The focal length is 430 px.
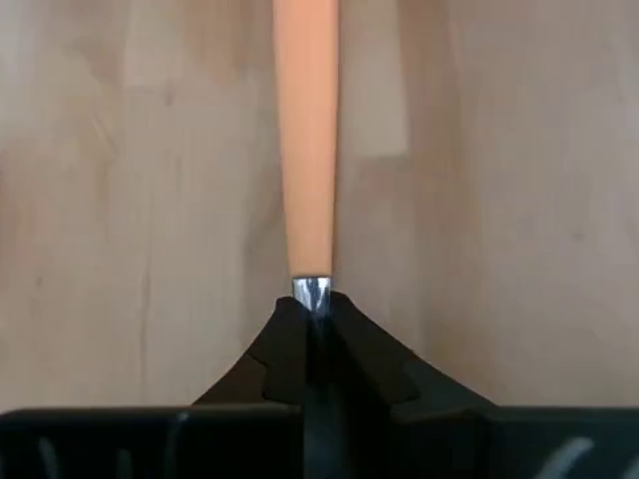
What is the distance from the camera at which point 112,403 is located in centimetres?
8.9

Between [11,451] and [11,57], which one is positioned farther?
[11,57]

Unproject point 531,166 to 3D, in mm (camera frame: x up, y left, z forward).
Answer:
(15, -43, 91)

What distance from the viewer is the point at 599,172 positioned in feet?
0.295

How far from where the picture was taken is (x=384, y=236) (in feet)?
0.300

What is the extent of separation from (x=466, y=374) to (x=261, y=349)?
0.130 feet

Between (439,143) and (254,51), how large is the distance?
0.166 ft

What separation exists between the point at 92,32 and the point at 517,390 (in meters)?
0.131

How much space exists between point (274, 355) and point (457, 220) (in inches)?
1.82

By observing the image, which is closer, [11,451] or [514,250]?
[11,451]

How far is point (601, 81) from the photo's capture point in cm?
9.4

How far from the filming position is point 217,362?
89mm

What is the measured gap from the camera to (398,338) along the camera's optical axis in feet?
0.288

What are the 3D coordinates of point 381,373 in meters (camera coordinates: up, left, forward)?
(-0.021, -0.010, 0.070)

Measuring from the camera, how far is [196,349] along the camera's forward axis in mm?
90

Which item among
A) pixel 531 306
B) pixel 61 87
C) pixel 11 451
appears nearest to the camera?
pixel 11 451

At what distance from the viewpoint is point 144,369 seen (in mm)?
89

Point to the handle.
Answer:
(306, 133)
